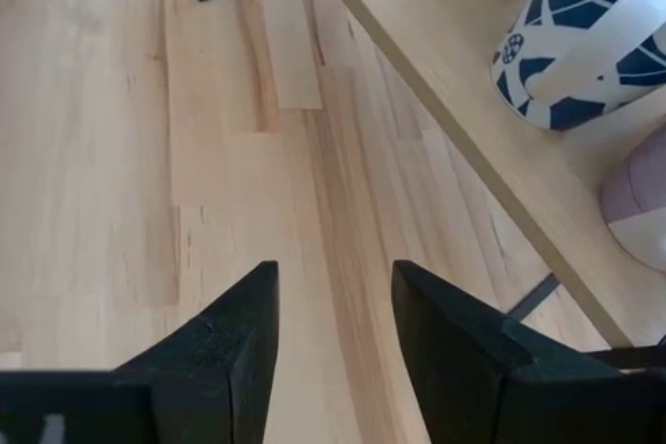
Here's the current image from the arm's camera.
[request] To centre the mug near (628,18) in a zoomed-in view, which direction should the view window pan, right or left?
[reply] Right
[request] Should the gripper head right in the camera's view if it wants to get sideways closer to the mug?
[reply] Yes
